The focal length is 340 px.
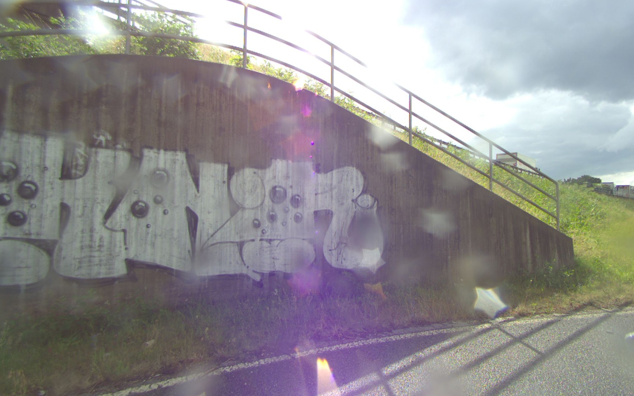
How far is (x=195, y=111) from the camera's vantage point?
529 cm

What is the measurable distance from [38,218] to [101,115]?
59.8 inches

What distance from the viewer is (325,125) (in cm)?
632

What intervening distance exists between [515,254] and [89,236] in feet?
26.9

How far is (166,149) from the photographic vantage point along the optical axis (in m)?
5.13

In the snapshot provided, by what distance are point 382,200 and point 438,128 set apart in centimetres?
221

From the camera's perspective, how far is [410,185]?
274 inches

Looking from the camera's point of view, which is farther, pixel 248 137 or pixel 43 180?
pixel 248 137

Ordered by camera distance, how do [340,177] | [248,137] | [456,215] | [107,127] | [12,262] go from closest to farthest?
[12,262] < [107,127] < [248,137] < [340,177] < [456,215]

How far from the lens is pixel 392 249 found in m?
6.69

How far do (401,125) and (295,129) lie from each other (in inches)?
99.2

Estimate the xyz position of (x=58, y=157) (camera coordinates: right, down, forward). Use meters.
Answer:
(-3.41, -0.51, 4.40)

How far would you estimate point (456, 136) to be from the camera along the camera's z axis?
761 cm

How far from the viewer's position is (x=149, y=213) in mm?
4926

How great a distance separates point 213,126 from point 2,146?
8.55 feet

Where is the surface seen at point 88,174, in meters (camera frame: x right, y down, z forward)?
(-3.11, -0.31, 4.55)

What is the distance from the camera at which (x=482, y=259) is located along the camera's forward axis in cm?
739

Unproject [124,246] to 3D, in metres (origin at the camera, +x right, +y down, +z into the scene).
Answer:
(-2.72, 0.66, 4.72)

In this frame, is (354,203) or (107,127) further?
(354,203)

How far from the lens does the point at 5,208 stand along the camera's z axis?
13.4 feet

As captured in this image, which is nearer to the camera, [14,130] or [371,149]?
[14,130]

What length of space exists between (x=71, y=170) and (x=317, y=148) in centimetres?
376

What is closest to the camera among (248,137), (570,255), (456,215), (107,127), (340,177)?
(107,127)
